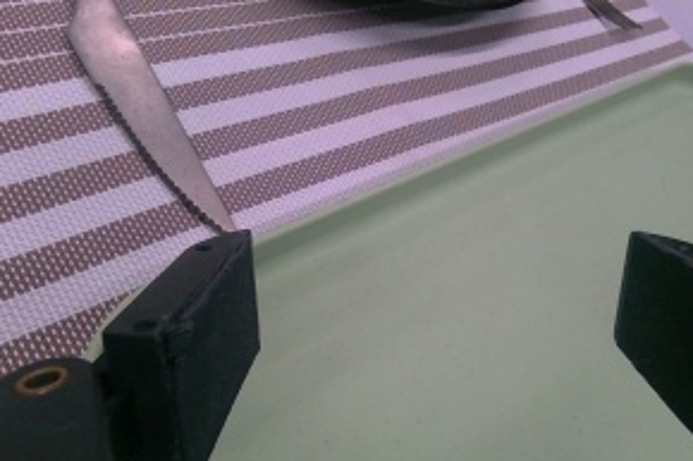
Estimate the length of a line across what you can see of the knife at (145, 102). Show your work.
True size ≈ 1.8 cm
Edges: (120, 117), (163, 92)
Size in pixels = √((163 - 120)² + (117 - 92)²) = 50 px
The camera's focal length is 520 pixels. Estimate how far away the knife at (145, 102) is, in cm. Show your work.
Depth = focal length · true size / size in pixels = 520 · 1.8 / 50 = 18.7 cm
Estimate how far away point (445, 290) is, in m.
0.182
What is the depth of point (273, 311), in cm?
15.6
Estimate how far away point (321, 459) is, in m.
0.142
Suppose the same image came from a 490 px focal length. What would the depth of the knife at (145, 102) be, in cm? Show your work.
Depth = focal length · true size / size in pixels = 490 · 1.8 / 50 = 17.6 cm
